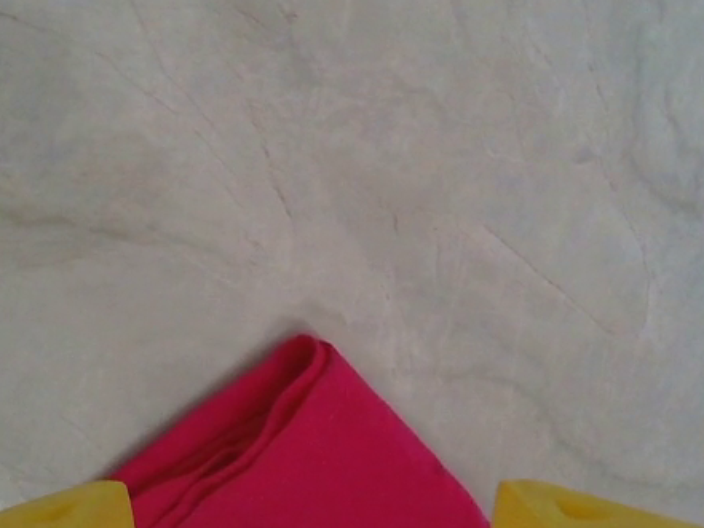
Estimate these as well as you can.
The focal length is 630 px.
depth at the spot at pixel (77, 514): 0.075 metres
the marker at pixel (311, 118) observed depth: Not visible
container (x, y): Not found
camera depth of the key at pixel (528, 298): Can't see any key
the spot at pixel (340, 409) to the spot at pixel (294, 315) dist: 0.039 metres
